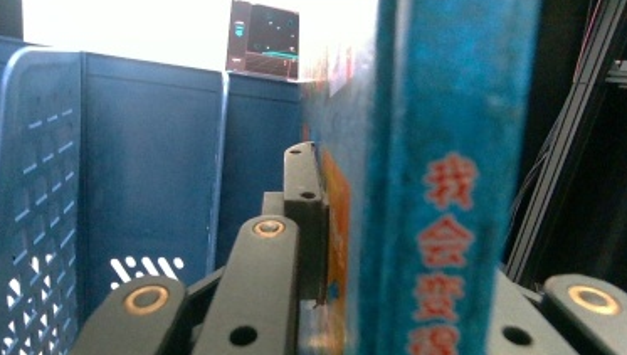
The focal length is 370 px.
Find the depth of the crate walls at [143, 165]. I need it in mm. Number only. 236
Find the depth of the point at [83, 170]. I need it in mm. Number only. 224
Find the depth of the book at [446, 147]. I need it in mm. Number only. 44
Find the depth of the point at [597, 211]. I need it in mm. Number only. 1329
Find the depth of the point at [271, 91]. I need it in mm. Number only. 243
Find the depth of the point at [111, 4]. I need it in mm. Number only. 1243
